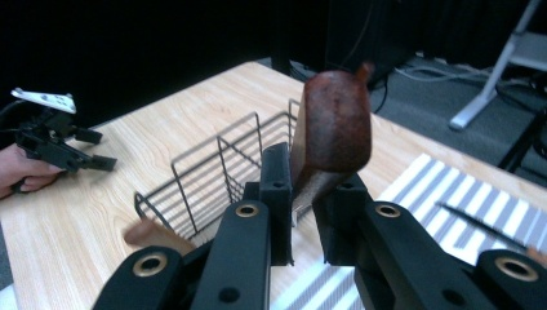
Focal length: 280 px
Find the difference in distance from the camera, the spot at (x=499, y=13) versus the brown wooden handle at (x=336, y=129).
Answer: 1601 mm
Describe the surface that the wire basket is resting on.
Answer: It rests on a light wood-grain tabletop.
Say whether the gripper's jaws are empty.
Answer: No, the jaws are holding a reddish-brown object.
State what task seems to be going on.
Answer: Moving a held object near a wire basket
